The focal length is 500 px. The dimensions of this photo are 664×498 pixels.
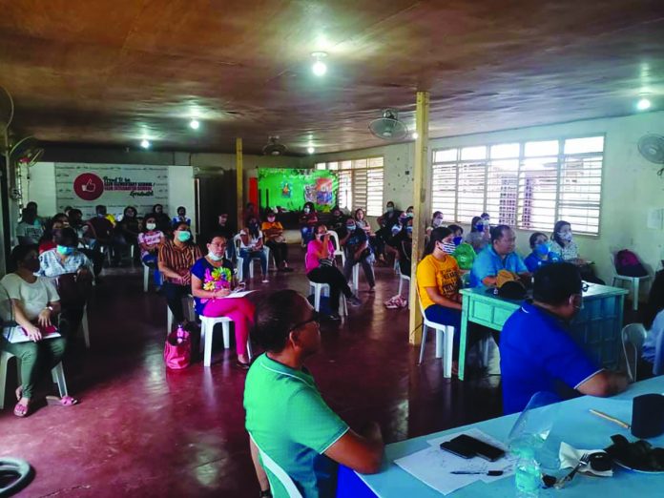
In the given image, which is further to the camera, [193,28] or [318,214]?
[318,214]

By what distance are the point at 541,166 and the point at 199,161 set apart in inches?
405

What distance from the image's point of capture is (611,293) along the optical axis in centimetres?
364

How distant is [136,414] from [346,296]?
332cm

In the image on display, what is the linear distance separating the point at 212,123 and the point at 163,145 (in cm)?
530

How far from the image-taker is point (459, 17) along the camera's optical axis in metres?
3.04

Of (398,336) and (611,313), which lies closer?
(611,313)

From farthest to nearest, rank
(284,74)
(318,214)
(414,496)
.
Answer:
(318,214)
(284,74)
(414,496)

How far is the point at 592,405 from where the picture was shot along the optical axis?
6.19 feet

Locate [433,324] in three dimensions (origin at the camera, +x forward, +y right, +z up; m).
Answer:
(4.31, 0.88, -0.66)

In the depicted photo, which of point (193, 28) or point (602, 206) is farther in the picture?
point (602, 206)

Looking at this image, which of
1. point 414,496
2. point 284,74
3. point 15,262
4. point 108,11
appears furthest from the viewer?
point 284,74

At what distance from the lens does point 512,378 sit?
7.13 feet

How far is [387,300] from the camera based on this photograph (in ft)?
22.9

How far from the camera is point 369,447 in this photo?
1451 millimetres

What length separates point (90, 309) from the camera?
6418 mm

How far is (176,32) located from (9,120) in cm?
225

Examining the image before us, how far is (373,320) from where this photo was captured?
6.01 m

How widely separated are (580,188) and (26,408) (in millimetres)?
7816

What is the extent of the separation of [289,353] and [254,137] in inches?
374

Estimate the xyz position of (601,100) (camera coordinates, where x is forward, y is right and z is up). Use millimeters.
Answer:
(5961, 3226, 1776)

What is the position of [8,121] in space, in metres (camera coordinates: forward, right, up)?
(4.53, -2.94, 1.16)

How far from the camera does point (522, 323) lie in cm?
210
